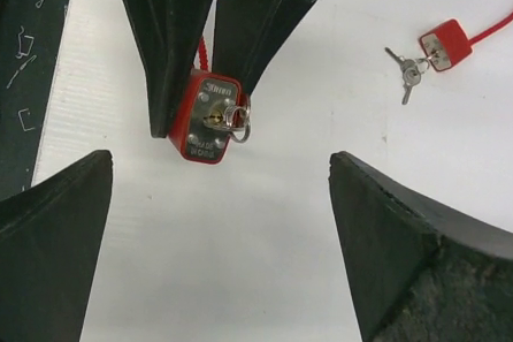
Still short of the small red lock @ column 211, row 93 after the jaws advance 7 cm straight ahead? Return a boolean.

False

